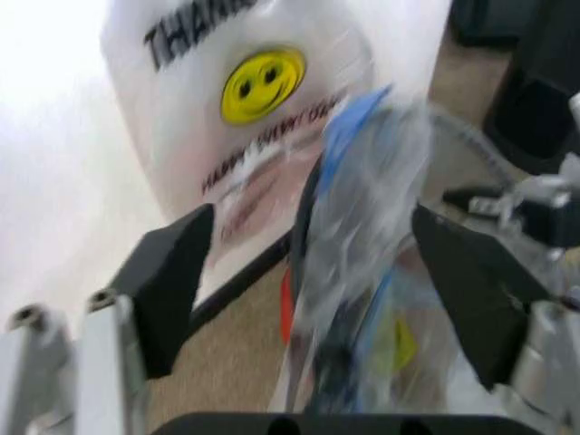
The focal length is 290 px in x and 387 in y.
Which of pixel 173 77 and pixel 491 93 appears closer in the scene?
pixel 173 77

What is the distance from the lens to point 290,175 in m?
0.449

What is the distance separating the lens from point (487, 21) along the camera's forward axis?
1.005m

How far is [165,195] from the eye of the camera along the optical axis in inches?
13.20

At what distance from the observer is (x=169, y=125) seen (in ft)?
1.014

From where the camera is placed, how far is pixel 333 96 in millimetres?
417

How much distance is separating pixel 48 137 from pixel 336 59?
0.337 meters

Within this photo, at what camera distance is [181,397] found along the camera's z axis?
54.2 centimetres

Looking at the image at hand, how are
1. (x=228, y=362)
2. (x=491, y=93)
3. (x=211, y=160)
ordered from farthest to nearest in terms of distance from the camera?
(x=491, y=93) > (x=228, y=362) > (x=211, y=160)

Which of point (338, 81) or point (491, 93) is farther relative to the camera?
point (491, 93)

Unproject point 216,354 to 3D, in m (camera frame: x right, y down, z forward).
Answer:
(-0.146, 0.202, 0.577)

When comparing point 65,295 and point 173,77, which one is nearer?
point 173,77

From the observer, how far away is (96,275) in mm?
398

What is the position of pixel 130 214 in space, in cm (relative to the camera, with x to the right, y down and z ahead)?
(-21.2, -0.3, 38.6)

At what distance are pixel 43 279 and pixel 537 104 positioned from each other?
96.0 centimetres

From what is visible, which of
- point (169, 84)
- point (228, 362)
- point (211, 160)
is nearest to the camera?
point (169, 84)

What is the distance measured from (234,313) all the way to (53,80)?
1.424ft

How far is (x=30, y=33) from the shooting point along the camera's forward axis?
249 millimetres

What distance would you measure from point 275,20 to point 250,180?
0.156 m

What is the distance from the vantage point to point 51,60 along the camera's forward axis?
264mm

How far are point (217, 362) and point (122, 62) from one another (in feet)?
1.456

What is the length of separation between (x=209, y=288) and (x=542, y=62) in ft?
2.596

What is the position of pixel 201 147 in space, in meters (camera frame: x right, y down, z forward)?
(-0.107, -0.064, 0.354)
